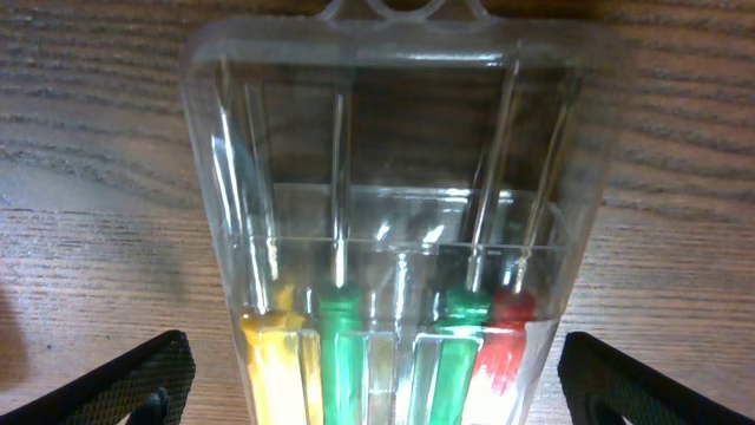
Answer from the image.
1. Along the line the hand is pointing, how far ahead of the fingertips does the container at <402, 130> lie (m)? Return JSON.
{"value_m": 0.010}
